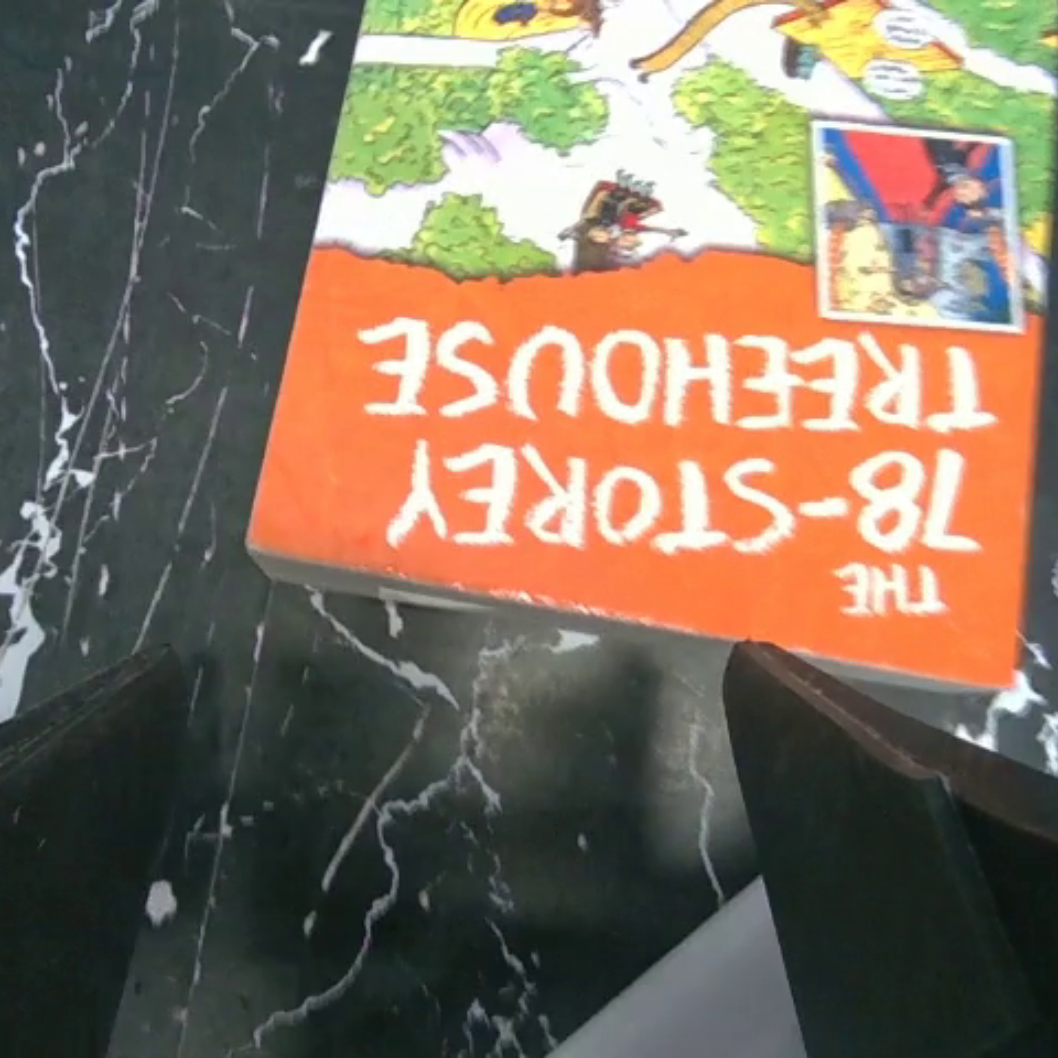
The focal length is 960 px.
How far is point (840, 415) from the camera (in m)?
0.163
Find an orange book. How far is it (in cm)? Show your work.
Location: (682, 331)
Opposite edges: (303, 284), (1041, 348)
Size in pixels = sqrt((1041 - 303)^2 + (348 - 284)^2) = 741 px
Physical size ≈ 13.0 cm
Depth = focal length * physical size / size in pixels = 960 * 13.0 / 741 = 16.8 cm
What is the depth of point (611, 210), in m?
0.164
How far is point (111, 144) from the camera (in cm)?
18.5
